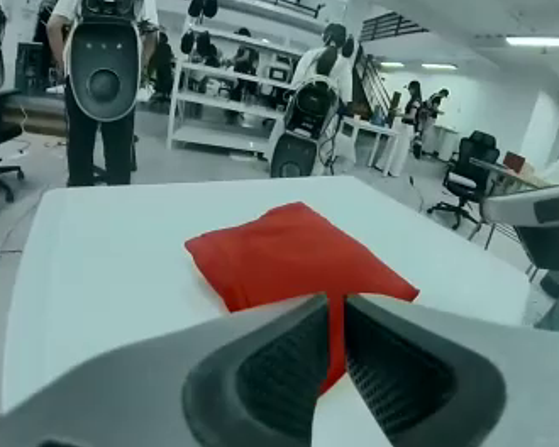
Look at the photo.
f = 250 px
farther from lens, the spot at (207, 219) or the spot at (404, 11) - the spot at (404, 11)
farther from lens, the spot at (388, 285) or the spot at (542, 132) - the spot at (542, 132)
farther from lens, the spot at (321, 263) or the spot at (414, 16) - the spot at (414, 16)
